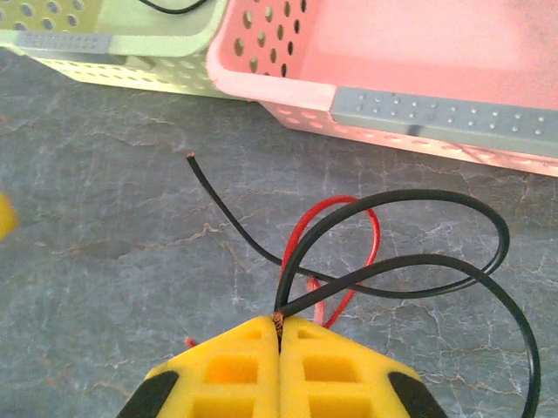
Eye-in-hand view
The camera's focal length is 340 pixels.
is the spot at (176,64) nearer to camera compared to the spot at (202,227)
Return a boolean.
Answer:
True
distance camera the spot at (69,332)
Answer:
Around 26.4 cm.
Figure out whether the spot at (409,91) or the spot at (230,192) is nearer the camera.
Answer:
The spot at (409,91).
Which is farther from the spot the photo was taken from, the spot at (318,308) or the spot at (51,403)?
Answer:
The spot at (51,403).
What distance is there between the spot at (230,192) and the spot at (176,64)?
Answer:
Around 8.7 cm.
